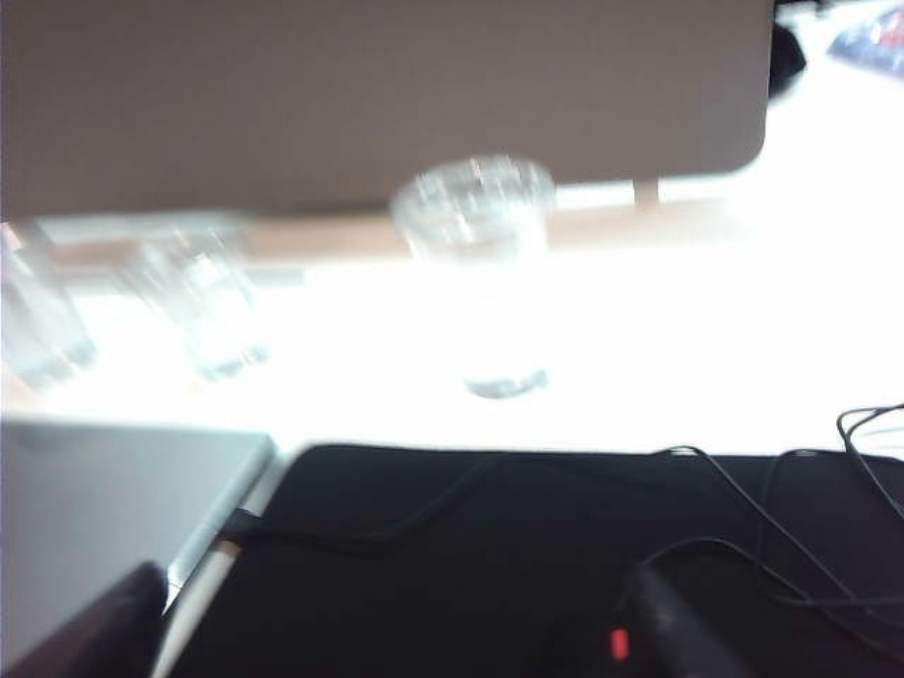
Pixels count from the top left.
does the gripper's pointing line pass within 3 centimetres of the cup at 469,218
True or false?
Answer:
False
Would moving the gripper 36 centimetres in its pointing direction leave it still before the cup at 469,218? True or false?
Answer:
False
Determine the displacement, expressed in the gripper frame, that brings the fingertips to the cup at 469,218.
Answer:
0.8 centimetres right, then 4.9 centimetres down, then 27.7 centimetres forward
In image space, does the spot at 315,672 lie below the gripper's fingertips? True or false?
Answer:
True
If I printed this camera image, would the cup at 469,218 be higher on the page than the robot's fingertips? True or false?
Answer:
True
